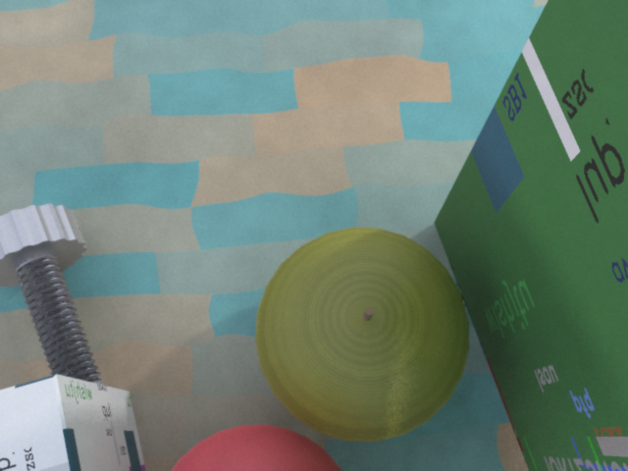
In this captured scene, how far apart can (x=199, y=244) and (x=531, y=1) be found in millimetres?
180

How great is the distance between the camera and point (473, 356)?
0.272 m

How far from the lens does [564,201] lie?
6.35 inches

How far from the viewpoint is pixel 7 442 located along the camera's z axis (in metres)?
0.191

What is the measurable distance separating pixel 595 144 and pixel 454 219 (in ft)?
0.379

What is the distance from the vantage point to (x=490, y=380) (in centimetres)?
27.0

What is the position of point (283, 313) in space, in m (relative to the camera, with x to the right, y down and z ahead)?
(-0.010, 0.024, 0.220)

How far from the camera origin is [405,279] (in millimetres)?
217

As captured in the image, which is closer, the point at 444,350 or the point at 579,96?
the point at 579,96

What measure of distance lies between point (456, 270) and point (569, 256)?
107 millimetres

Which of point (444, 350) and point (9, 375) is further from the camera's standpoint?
point (9, 375)

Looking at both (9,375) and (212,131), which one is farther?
(212,131)

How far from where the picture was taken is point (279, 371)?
0.725 ft

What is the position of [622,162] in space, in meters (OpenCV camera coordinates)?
(0.057, -0.014, 0.132)

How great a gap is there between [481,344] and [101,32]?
20.8 cm

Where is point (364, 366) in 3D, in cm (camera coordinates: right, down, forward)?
(1.5, 3.8, 20.8)

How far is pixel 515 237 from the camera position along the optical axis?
20.0 centimetres

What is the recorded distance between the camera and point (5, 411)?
0.193 m

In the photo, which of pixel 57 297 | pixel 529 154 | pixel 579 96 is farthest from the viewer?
pixel 57 297

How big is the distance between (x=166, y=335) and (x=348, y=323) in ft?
0.313

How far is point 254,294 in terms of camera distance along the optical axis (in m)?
0.280

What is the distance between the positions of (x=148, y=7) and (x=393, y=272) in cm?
17.9

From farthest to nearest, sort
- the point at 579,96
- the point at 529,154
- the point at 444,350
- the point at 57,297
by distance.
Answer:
1. the point at 57,297
2. the point at 444,350
3. the point at 529,154
4. the point at 579,96
